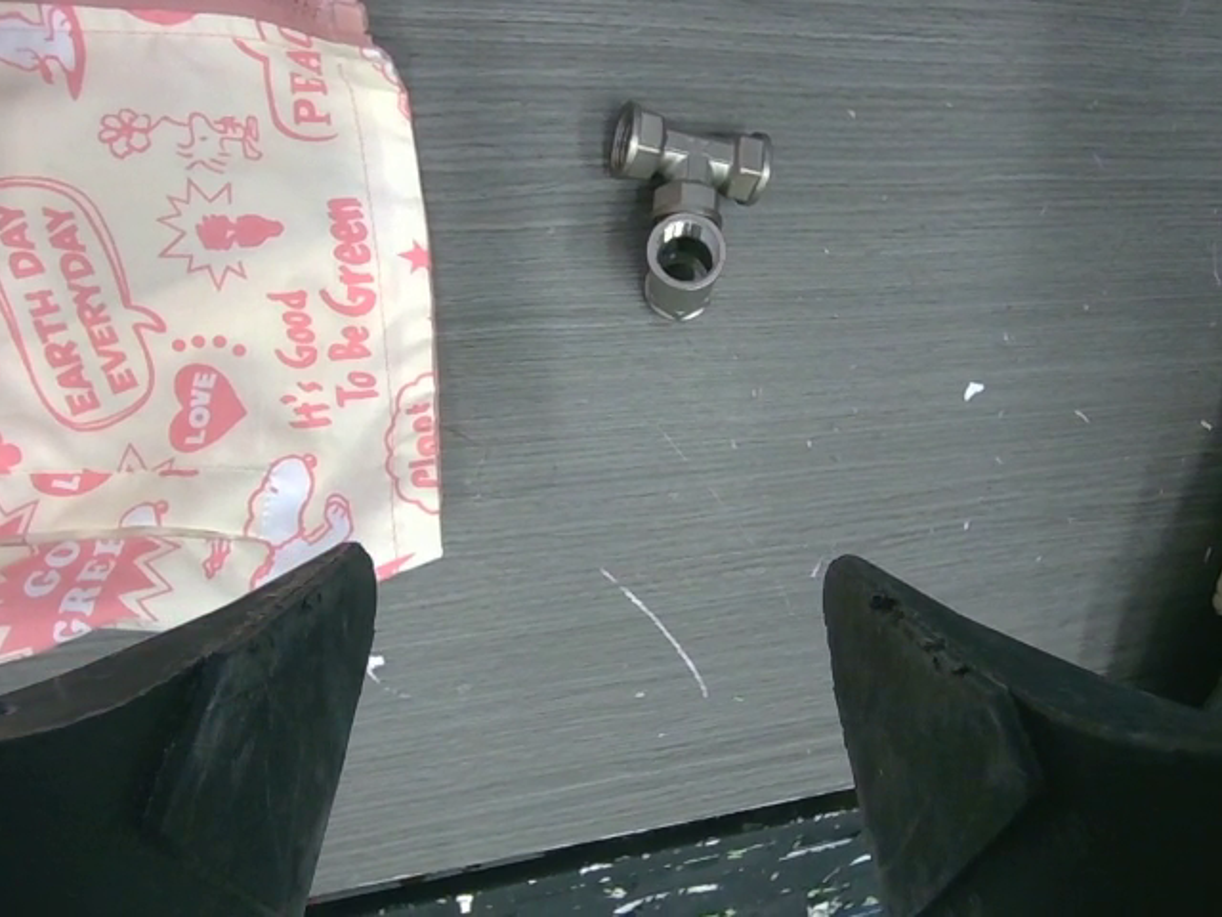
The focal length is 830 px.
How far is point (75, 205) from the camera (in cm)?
24.9
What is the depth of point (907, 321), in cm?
34.8
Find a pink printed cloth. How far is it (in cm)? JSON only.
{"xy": [119, 373], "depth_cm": 26.4}
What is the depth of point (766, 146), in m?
0.29
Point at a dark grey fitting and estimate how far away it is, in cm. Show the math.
Location: (703, 167)
Edges: (654, 308), (696, 135)
Apparent size = √((696 - 654)² + (308 - 135)²) = 178 px
Physical size ≈ 6.1 cm
Distance from the camera = focal length · physical size / apparent size = 830 · 6.1 / 178 = 28.4 cm
